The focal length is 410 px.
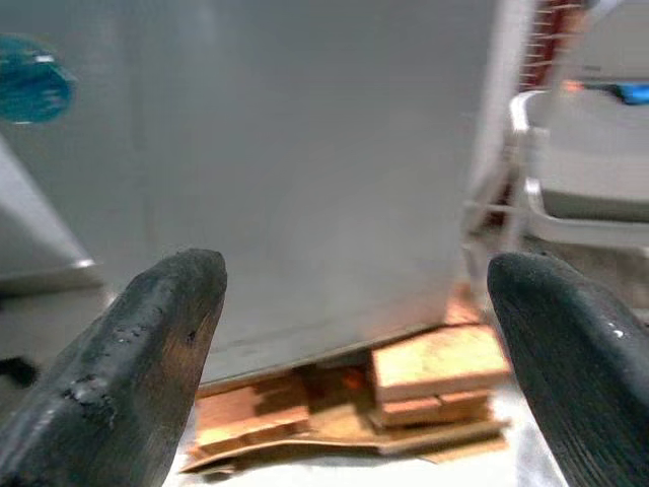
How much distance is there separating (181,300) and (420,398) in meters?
0.658

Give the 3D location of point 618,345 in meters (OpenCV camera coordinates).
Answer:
(0.044, 0.016, 0.061)

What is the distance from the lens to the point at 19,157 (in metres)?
0.322

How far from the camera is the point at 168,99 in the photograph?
1.040ft

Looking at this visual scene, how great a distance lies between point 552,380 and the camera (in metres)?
0.076

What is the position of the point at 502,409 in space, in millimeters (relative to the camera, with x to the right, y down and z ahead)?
(342, 323, 770)

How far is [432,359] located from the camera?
65.7 cm

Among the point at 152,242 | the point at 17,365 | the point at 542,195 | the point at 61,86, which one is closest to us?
the point at 61,86

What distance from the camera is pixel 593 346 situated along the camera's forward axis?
64 mm

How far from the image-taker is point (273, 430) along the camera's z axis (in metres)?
0.726

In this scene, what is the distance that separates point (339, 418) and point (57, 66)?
709 millimetres

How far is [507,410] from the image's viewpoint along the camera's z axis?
0.770 metres

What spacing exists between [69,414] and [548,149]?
0.760 m

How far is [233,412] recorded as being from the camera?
2.448ft

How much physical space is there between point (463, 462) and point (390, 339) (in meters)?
0.277

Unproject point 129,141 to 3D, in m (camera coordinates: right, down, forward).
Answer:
(-0.158, -0.080, 0.333)

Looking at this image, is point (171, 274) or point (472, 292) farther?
point (472, 292)

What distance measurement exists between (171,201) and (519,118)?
26.38 inches

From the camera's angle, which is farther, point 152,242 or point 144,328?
point 152,242

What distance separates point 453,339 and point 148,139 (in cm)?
55.5

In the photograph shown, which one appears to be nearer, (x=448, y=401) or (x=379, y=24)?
(x=379, y=24)

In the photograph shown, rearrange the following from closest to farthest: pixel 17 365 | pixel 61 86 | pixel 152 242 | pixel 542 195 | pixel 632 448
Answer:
pixel 632 448
pixel 61 86
pixel 152 242
pixel 542 195
pixel 17 365

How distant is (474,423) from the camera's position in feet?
2.307
